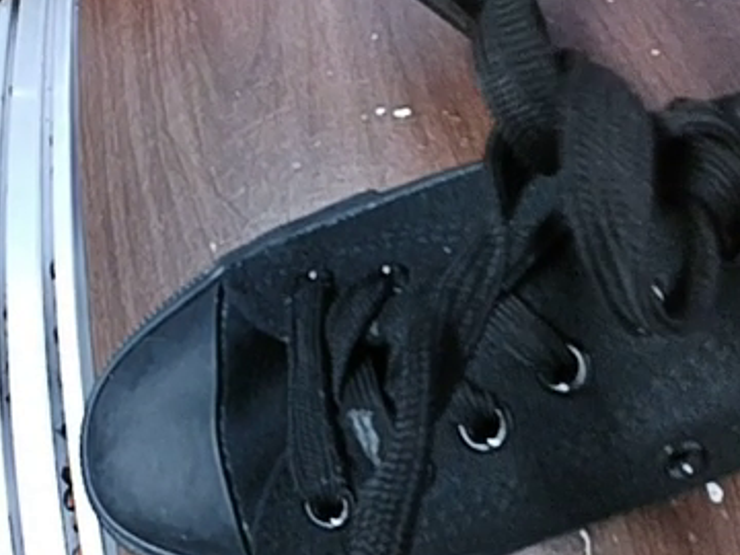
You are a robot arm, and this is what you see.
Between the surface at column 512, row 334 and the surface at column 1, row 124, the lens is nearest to the surface at column 512, row 334.
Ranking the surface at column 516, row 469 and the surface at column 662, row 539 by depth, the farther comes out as the surface at column 662, row 539.
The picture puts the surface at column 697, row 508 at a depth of 0.13 meters.
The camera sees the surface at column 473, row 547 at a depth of 0.12 meters.
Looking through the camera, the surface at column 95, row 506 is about 0.14 meters away.
